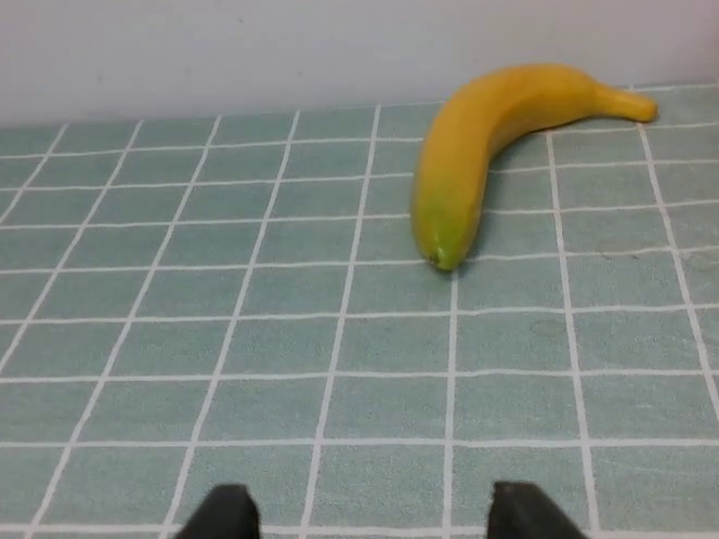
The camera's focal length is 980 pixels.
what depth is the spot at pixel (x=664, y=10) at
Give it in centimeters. 55.0 cm
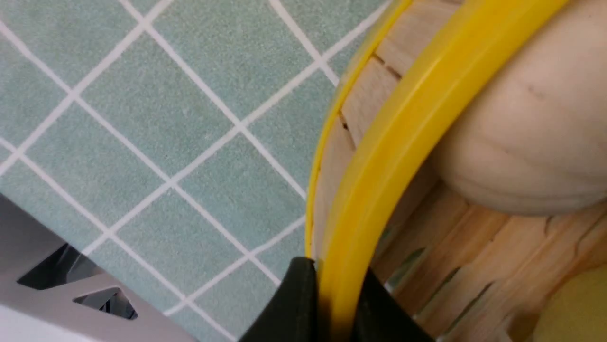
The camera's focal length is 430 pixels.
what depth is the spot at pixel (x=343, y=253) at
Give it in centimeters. 8.1 cm
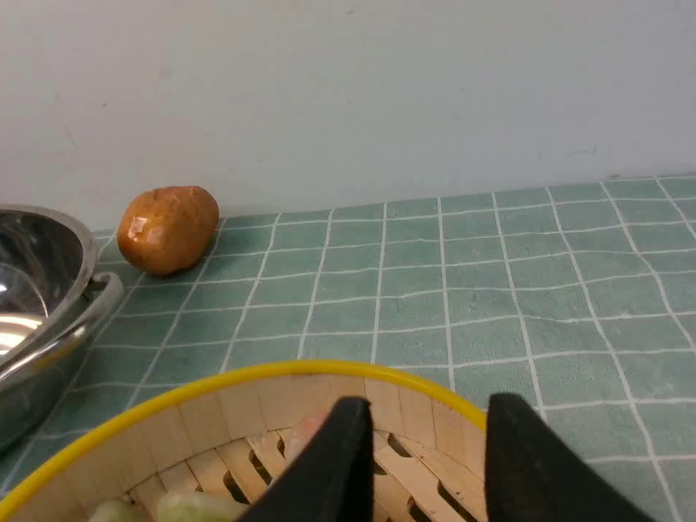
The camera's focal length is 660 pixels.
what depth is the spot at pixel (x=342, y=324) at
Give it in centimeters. 45.5 cm
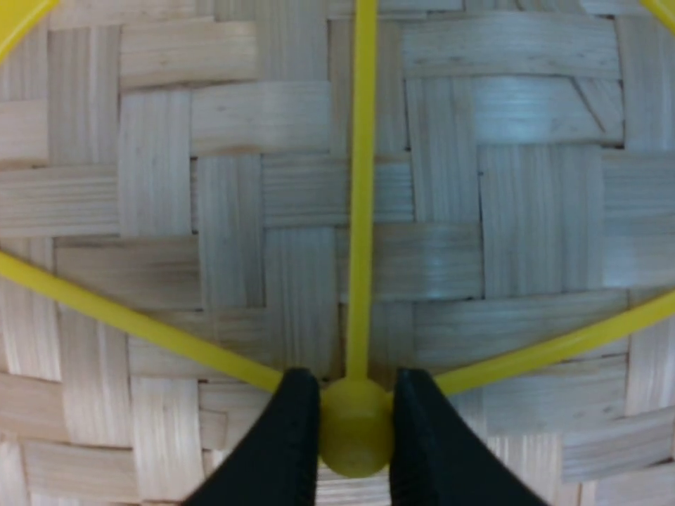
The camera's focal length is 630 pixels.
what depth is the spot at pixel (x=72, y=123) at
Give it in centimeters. 12.2 cm
